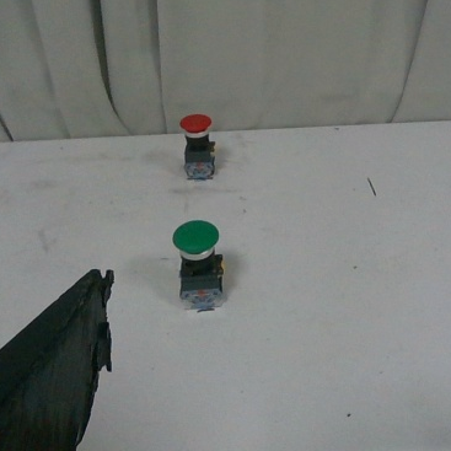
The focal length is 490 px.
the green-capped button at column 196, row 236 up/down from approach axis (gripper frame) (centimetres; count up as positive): -19
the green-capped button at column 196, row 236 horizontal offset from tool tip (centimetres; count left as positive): 5
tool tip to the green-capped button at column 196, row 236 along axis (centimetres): 24
